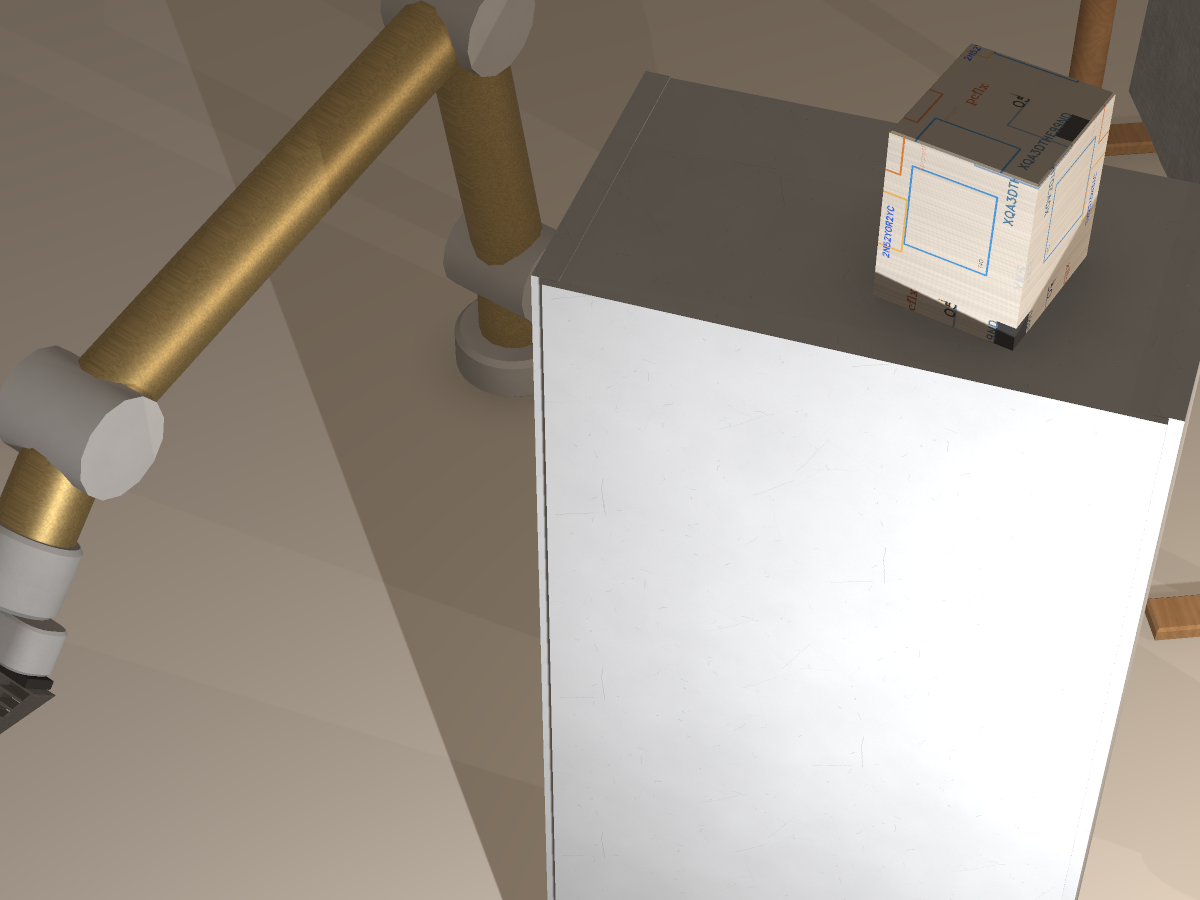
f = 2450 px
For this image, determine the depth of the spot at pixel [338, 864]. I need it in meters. 1.5
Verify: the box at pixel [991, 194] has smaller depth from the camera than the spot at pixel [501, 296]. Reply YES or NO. YES.
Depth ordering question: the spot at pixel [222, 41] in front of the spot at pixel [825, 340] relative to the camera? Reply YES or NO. NO.
